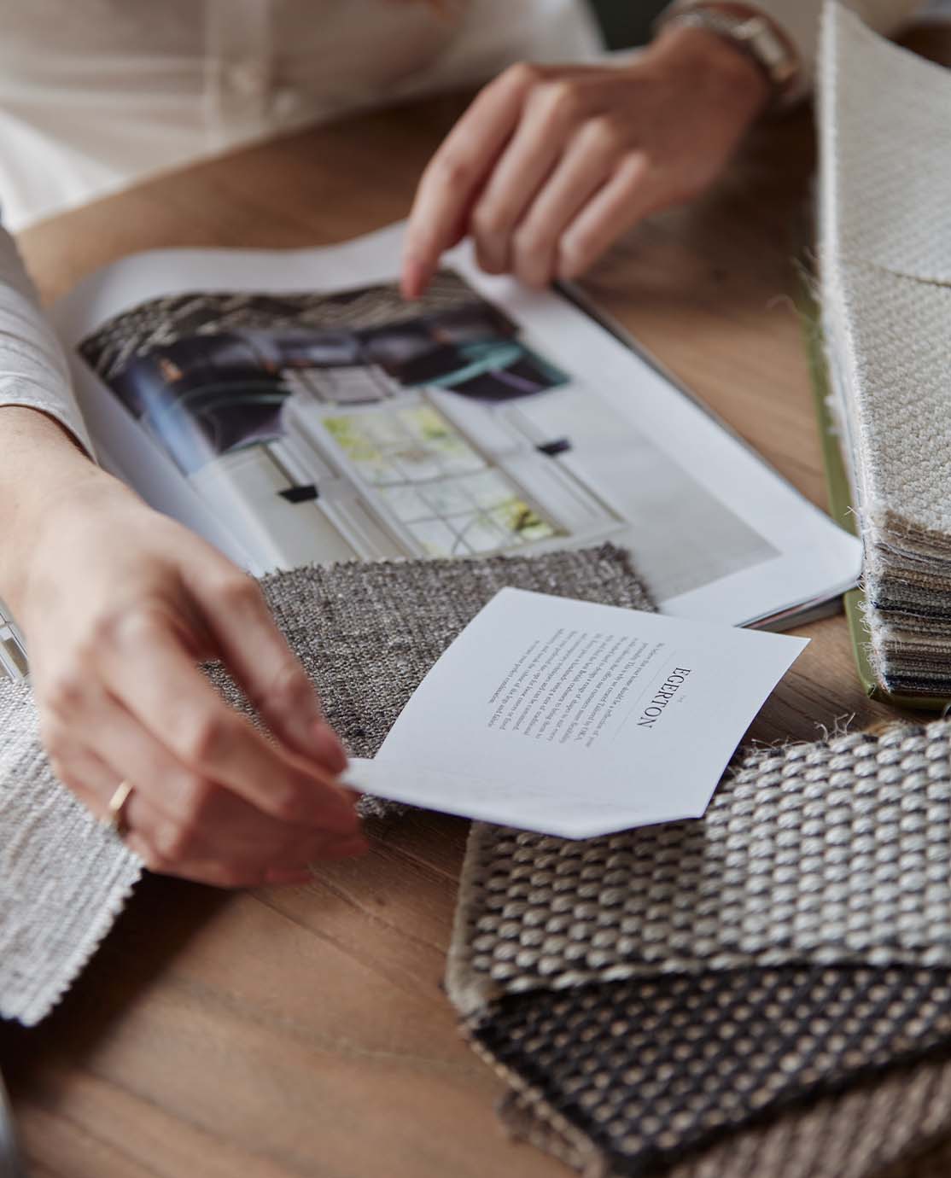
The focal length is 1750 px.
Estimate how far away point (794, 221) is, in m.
0.68
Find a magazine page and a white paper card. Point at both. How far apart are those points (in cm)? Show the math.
Magazine page: at (426, 425), depth ≈ 56.5 cm
White paper card: at (578, 716), depth ≈ 45.3 cm
Difference across the image ≈ 9.6 cm
Depth difference = 56.5 − 45.3 = 11.2 cm
Straight-line distance = √(difference across the image² + depth difference²) = √(9.6² + 11.2²) = 14.8 cm
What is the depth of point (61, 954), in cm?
42.1
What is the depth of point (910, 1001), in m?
0.39
